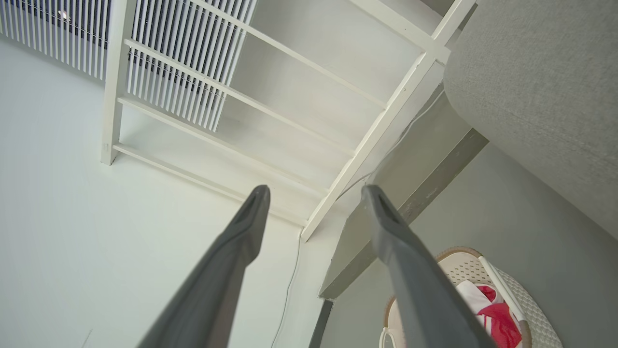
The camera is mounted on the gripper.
<question>Please report the distance between the lens and the grey sofa seen at (530, 95). Tell me briefly.</question>
<answer>Estimated at 24.0 centimeters.</answer>
<question>Next, the distance between the point at (311, 269) and the grey sofa seen at (530, 95). Tell me briefly.</question>
<answer>I'd say 101.1 centimeters.</answer>
<question>Depth of the point at (55, 103) from the viewer? Tell me briefly.</question>
<answer>Looks like 89.9 centimeters.</answer>
<question>Which is further into the scene, the point at (311, 269) or the point at (170, 283)? Tell me briefly.</question>
<answer>The more distant is the point at (311, 269).</answer>
<question>How far back is the point at (346, 226) relative to the point at (540, 80), as seen by the camera? Tell me briefly.</question>
<answer>89.3 centimeters behind.</answer>
